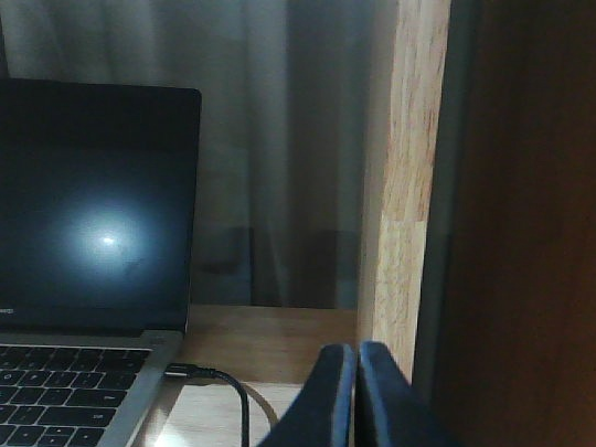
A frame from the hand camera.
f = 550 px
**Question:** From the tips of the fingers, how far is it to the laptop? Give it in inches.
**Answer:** 17.2 inches

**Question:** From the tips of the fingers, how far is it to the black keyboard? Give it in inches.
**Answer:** 13.7 inches

